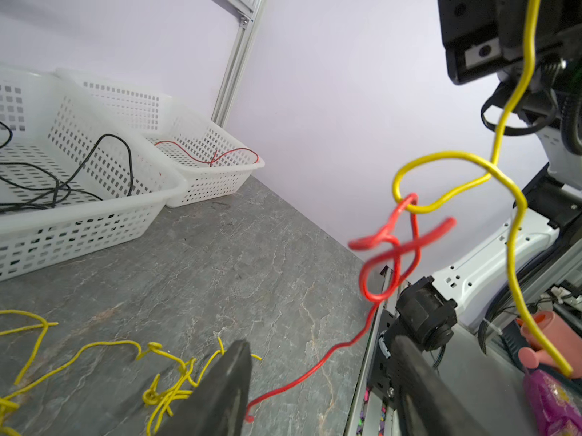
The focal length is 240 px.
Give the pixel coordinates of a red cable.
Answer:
(398,249)

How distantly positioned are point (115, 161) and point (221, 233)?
200 mm

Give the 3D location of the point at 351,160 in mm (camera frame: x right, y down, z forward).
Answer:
(185, -160, 717)

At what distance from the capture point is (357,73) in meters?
0.66

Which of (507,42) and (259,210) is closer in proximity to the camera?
(507,42)

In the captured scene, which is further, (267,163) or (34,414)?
(267,163)

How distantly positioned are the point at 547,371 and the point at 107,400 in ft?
2.81

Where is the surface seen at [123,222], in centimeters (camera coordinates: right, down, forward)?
(-21.1, 0.5, 33.9)

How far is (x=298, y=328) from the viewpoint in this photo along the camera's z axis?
40.1cm

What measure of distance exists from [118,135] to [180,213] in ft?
0.50

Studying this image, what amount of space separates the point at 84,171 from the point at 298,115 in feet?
1.75

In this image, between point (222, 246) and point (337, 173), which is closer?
point (222, 246)

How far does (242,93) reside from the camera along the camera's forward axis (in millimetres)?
832

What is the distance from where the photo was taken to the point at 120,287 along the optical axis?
1.095 ft

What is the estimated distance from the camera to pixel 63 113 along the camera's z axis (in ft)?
1.51

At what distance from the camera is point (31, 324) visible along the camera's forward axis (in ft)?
0.88

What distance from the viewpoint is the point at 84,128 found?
447 millimetres

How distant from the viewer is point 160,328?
31.4cm
